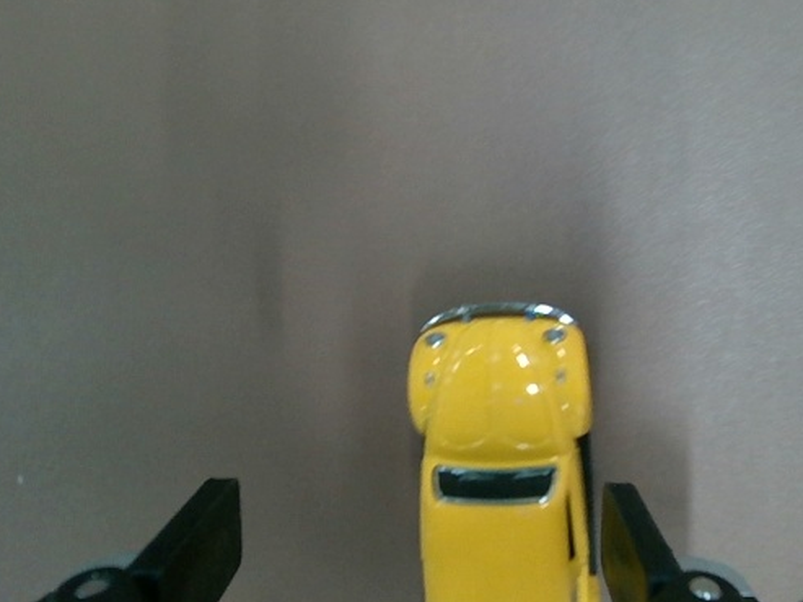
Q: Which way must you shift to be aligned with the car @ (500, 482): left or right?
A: right
